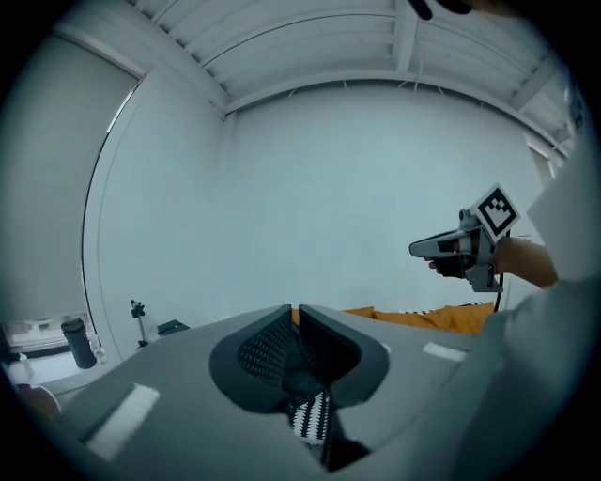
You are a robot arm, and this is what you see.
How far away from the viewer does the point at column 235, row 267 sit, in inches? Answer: Around 48.6 in.
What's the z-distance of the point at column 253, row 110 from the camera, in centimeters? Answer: Around 131.4 cm.
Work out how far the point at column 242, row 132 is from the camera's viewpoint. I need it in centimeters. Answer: The point at column 242, row 132 sits about 132.0 cm away.
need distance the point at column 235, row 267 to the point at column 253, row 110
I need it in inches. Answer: ~71.9 in
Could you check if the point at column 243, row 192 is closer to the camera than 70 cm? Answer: Nope
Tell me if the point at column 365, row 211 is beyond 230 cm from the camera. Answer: Nope
